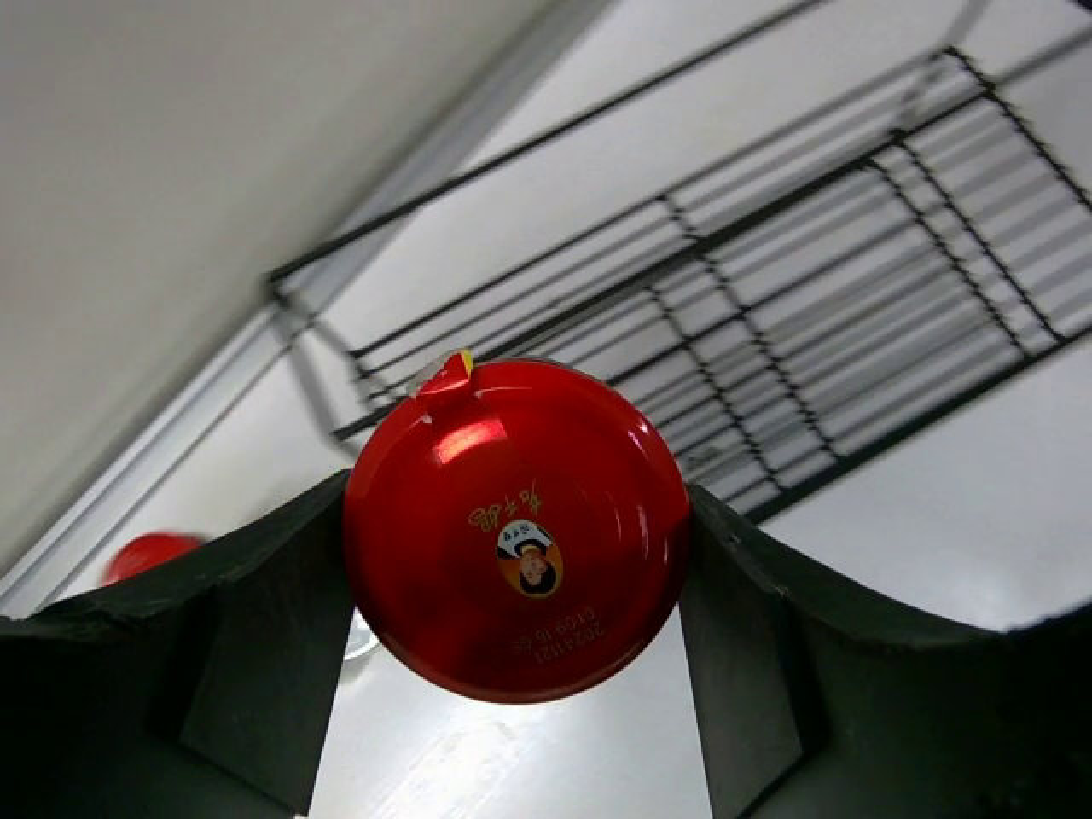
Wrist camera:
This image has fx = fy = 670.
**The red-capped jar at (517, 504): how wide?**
Approximately 6.4 cm.

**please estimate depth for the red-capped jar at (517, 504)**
Approximately 12.2 cm.

